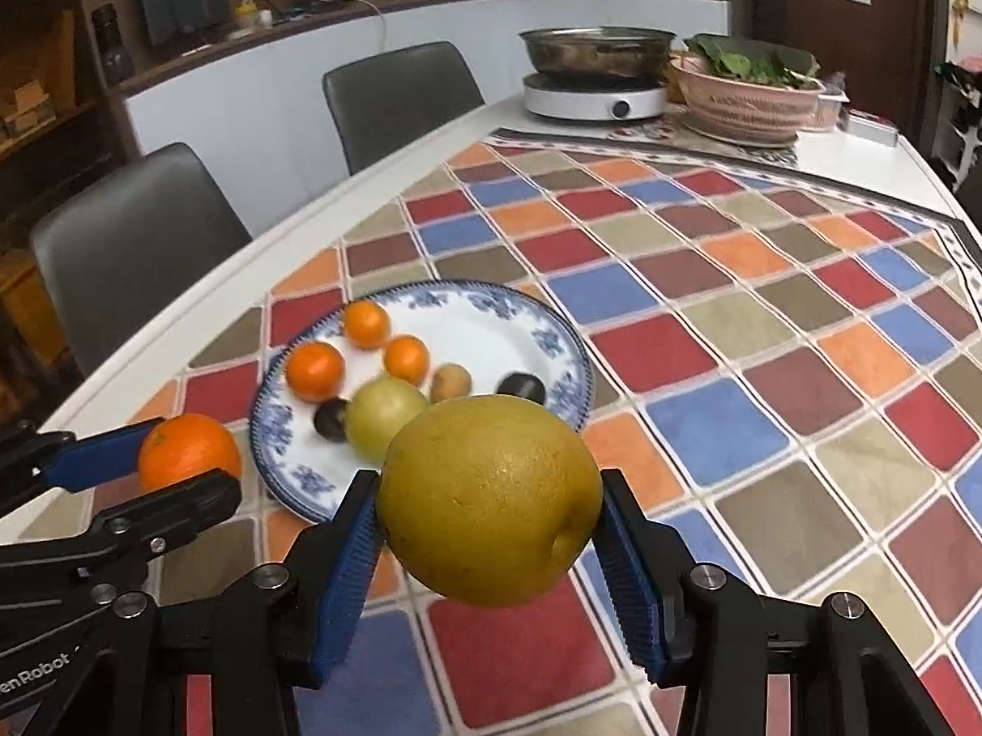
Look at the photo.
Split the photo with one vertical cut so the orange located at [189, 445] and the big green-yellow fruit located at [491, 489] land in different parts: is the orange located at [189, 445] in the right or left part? left
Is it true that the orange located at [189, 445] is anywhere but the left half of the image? no
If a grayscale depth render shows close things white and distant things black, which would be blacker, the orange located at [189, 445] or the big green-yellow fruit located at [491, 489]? the orange
